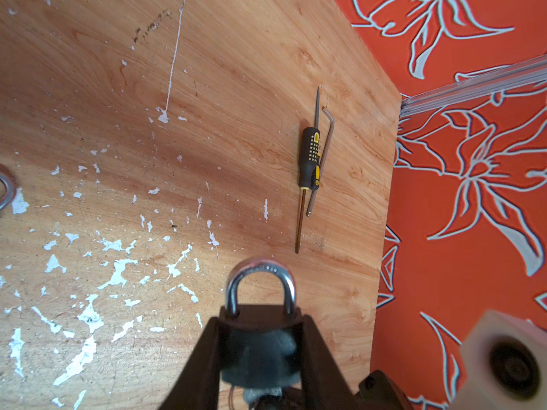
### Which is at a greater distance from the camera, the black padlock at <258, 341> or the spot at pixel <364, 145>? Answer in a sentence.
The spot at pixel <364, 145> is more distant.

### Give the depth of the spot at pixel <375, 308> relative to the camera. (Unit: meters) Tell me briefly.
Looks like 0.55 metres.

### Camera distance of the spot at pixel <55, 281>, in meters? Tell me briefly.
Depth: 0.19 metres.

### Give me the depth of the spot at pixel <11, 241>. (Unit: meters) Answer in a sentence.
It's roughly 0.17 metres from the lens.

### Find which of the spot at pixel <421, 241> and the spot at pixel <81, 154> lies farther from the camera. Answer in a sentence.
I'd go with the spot at pixel <421, 241>.

